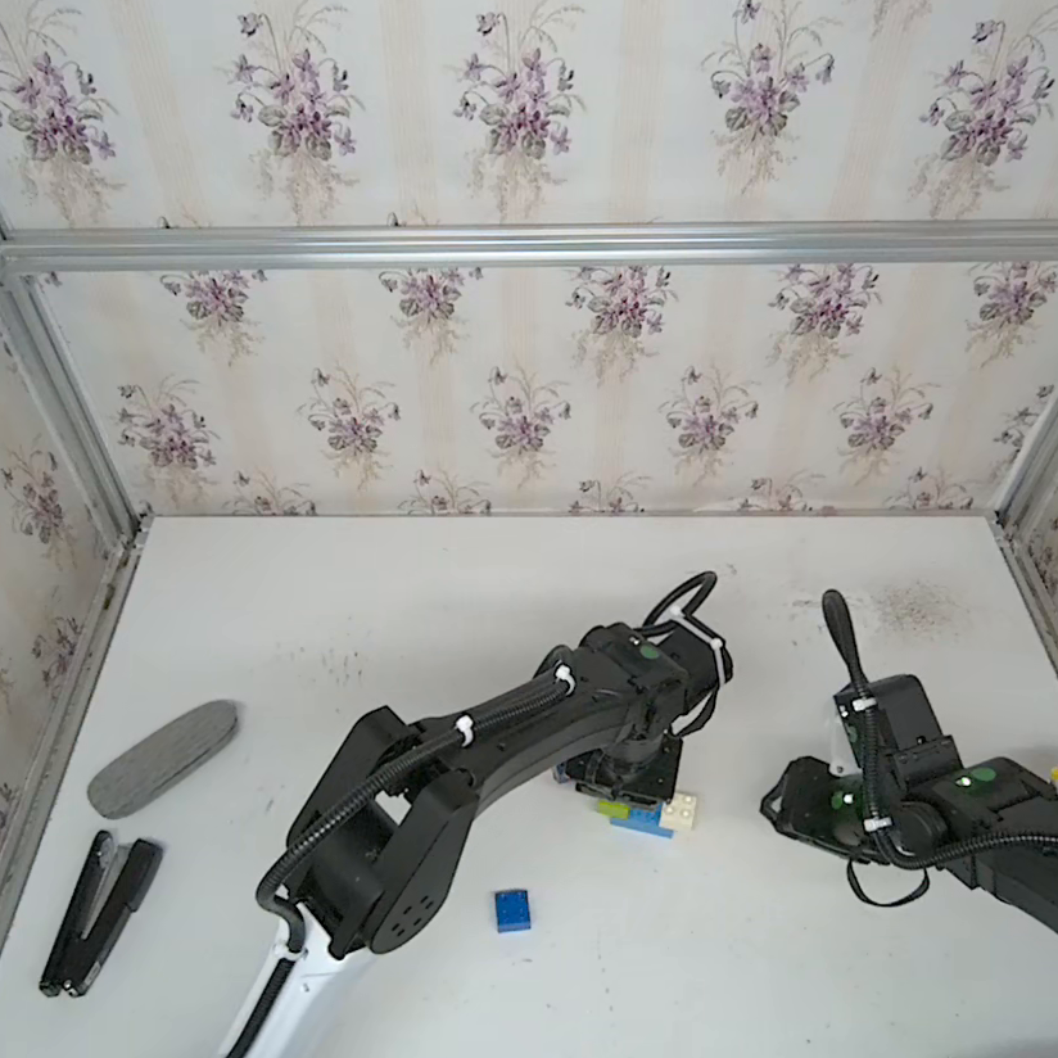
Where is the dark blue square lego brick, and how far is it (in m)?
(512, 904), 0.878 m
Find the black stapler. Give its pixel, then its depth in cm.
(118, 878), 88.1 cm
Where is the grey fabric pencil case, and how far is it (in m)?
(149, 765), 0.946 m
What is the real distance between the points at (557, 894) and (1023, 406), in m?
0.81
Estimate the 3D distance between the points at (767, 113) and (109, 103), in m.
0.62
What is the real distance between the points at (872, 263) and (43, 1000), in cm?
109.1
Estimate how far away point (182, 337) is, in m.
1.05
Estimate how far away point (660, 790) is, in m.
0.84
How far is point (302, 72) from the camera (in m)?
0.86
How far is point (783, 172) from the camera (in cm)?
94.3
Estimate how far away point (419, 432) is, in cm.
116.2
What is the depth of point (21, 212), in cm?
93.4
